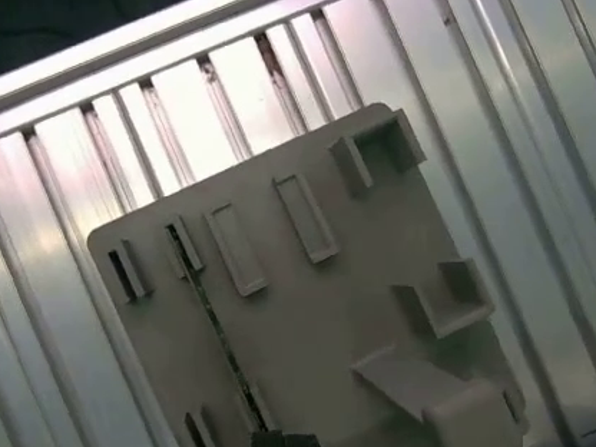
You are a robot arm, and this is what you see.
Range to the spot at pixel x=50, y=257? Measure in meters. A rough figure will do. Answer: Estimated at 0.34 meters.
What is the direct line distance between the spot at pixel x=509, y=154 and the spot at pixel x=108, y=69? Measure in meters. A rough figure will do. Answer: Somewhere around 0.26 meters.
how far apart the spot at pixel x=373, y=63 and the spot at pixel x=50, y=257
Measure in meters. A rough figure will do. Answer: 0.24 meters
